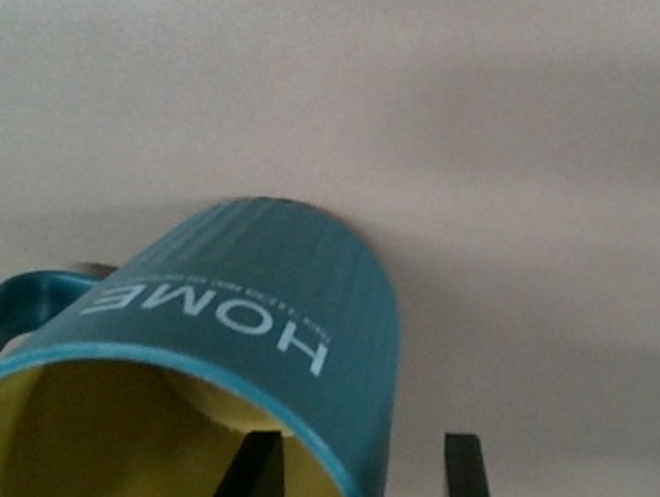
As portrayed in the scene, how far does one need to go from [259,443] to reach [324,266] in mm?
44

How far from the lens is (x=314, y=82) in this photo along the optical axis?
201 millimetres

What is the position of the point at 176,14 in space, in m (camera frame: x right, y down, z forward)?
(-0.040, -0.062, 0.201)

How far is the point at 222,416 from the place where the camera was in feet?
0.779

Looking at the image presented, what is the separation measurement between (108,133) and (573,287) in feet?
0.449

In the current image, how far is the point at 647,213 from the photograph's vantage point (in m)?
0.198

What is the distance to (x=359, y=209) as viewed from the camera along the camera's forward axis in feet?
0.691

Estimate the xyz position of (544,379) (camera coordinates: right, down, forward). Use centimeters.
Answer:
(6.3, 3.9, 22.0)

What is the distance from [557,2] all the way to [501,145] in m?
0.040

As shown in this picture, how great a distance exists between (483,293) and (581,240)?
3.1 centimetres

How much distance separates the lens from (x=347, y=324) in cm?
16.5

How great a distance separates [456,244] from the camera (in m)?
0.210

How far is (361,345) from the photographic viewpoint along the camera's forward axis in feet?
0.543

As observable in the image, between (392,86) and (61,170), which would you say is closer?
(392,86)

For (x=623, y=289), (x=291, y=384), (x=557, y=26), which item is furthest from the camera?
(x=623, y=289)

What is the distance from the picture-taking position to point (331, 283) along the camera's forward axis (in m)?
0.175

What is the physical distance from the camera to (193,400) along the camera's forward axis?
23.6 cm

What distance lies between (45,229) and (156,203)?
0.035m

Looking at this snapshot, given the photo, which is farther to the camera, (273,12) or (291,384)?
(273,12)

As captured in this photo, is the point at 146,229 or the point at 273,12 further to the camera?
the point at 146,229

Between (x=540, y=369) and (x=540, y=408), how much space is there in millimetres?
13

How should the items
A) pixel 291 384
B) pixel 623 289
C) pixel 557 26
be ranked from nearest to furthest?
pixel 291 384 < pixel 557 26 < pixel 623 289

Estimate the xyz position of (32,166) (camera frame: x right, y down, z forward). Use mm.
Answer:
(-83, -23, 222)
